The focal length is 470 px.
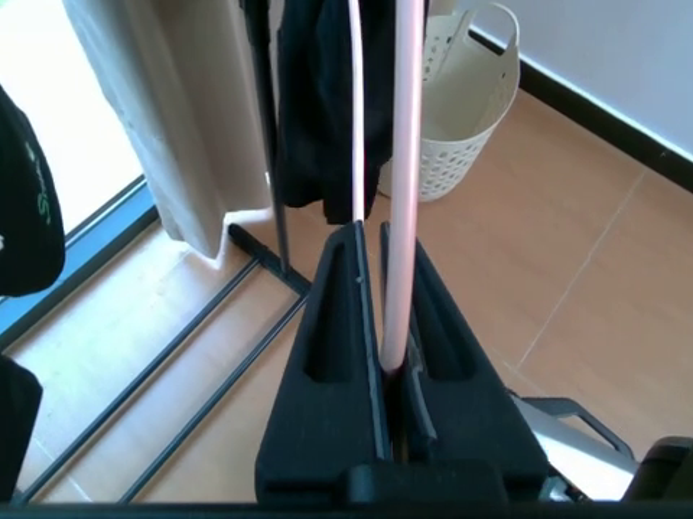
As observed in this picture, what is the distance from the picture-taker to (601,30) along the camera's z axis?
4.034 ft

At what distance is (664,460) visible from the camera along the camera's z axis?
1.178ft

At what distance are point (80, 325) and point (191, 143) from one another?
0.596 m

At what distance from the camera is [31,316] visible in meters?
1.098

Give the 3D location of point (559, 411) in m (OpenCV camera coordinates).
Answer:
(0.398, 0.285, 0.880)

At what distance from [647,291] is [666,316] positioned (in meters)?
0.074

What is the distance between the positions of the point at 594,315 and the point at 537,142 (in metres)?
0.555

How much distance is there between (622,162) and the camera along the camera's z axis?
1.414 m

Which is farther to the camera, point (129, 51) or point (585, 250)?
point (585, 250)

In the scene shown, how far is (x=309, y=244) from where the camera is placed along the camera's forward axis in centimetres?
126.3

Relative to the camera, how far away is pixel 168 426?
104.4 cm

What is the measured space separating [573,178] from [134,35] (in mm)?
1235

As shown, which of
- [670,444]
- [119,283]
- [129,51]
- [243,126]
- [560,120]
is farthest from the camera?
[560,120]

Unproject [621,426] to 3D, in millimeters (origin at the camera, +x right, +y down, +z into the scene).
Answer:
(638, 388, 1093)

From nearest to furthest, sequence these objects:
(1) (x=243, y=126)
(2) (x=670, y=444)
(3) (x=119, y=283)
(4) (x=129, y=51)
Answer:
(2) (x=670, y=444) < (4) (x=129, y=51) < (1) (x=243, y=126) < (3) (x=119, y=283)

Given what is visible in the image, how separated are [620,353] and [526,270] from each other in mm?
300

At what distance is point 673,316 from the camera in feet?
3.979

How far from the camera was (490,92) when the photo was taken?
47.25 inches

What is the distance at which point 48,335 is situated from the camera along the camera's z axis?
111.8cm

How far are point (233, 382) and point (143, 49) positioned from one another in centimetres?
73.7

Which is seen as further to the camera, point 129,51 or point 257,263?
point 257,263

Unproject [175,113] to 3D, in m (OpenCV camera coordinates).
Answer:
(-0.280, -0.239, 0.757)
